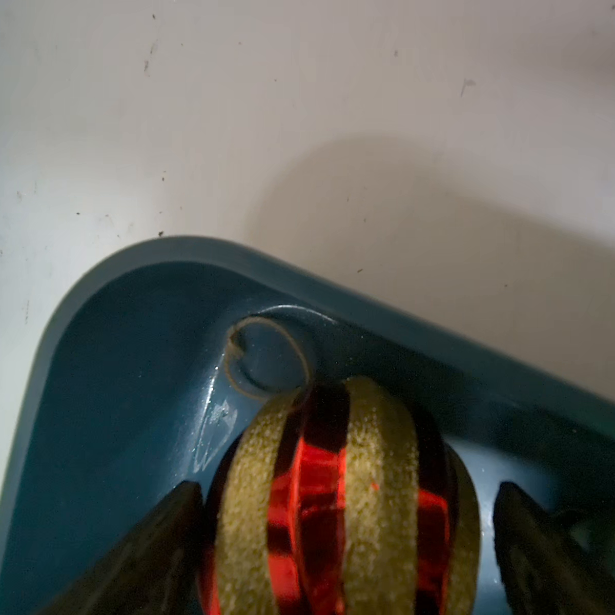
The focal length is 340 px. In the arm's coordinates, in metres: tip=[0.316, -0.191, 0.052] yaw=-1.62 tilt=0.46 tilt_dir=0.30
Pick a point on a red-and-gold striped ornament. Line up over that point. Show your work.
Red-and-gold striped ornament: pixel (344, 507)
Going straight down, the gripper lands at: (348, 501)
Offset right in the picture ~ 0.003 m
Offset up in the picture ~ 0.011 m
Picture right, in the arm's axes = (cos(yaw), sin(yaw)) = (cos(-1.62), sin(-1.62)) = (-0.049, -0.999)
Picture up, in the arm's axes = (-sin(yaw), cos(yaw)) = (0.999, -0.049)
Move = offset right * picture right + offset up * picture up = 0.003 * (-0.049, -0.999) + 0.011 * (0.999, -0.049) = (0.011, -0.004) m
Goal = tip + move = (0.316, -0.191) + (0.011, -0.004) = (0.327, -0.195) m
Distance to move = sqrt(0.011**2 + (-0.004)**2) = 0.012 m
Lined up already (within 0.02 m)? 0.012 < 0.02, so yes
